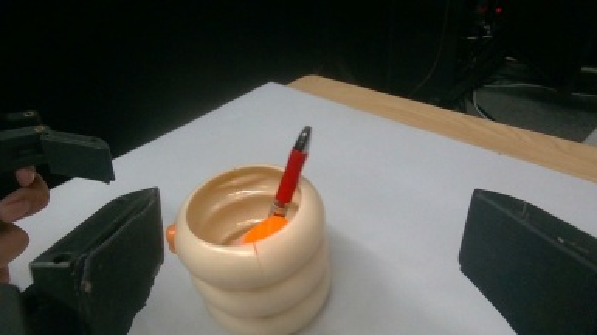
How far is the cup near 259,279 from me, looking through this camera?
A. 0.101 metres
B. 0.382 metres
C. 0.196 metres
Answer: C
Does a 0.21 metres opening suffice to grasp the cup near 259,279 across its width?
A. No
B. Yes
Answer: B
